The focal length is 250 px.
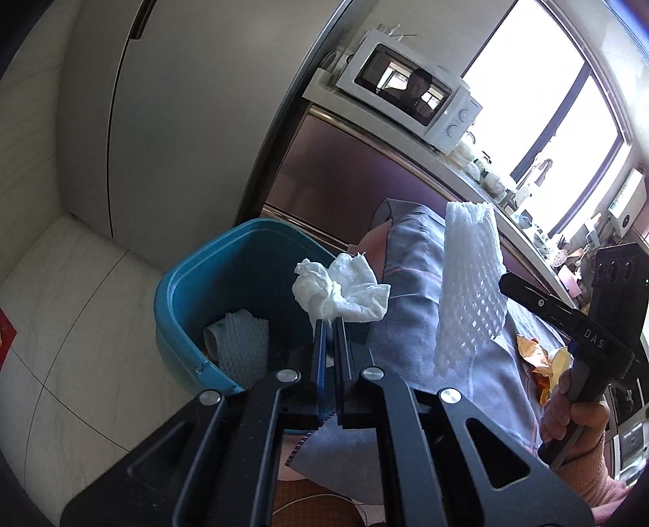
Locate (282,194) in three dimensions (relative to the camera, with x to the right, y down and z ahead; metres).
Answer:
(-0.128, -0.194, 0.694)

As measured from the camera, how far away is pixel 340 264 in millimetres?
167

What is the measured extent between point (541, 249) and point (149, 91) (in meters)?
1.992

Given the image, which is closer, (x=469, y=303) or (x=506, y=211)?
(x=469, y=303)

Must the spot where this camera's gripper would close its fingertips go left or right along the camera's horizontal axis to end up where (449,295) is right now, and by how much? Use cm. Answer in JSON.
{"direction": "right", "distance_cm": 7.7}

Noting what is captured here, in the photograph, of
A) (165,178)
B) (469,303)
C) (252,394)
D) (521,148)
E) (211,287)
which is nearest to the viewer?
(252,394)

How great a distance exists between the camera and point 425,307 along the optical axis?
9.07 inches

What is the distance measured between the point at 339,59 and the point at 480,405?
913 mm

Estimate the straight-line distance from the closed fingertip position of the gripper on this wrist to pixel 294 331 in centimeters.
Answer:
24.8

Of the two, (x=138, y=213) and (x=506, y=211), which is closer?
(x=138, y=213)

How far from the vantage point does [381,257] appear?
392 mm

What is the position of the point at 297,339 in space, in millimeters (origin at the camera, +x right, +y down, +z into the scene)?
(-45, 117, 365)

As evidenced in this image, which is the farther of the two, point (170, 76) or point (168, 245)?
point (168, 245)

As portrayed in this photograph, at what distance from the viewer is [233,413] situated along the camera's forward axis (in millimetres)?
67

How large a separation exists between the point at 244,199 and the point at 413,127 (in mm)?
569

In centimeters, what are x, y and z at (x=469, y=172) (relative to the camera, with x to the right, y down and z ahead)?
(71.2, -44.8, 105.2)

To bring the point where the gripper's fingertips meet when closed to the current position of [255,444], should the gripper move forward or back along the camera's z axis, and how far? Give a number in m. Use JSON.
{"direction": "back", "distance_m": 0.082}

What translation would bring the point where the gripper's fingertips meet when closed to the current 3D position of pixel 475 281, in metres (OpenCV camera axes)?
(0.094, -0.022, 0.007)

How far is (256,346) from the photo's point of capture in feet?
1.060

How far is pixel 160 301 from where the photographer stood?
16.2 cm

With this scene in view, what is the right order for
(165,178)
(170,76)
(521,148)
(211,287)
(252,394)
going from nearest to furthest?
(252,394) < (211,287) < (170,76) < (165,178) < (521,148)

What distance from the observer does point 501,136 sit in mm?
1022

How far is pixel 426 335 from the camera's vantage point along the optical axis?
0.204m

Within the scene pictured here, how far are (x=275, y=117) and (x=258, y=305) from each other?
0.391 meters

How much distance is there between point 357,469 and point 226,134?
2.039 feet

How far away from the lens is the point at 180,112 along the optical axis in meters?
0.448

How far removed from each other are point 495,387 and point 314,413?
0.261m
